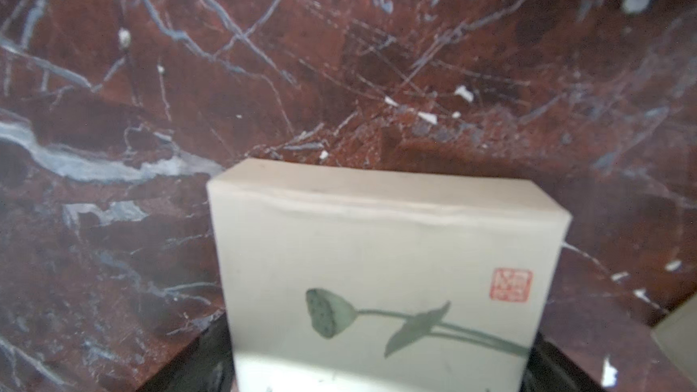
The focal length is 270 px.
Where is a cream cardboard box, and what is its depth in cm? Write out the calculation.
Pixel: (388, 275)
Endpoints: (222, 284), (550, 284)
Size in the image = 550 - 222 = 328 px
Actual size ≈ 8.7 cm
Distance from the camera = focal length * actual size / size in the image = 270 * 8.7 / 328 = 7.2 cm
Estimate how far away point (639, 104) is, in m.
0.070
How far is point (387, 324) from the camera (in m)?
0.074
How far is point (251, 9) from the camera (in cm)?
7.5
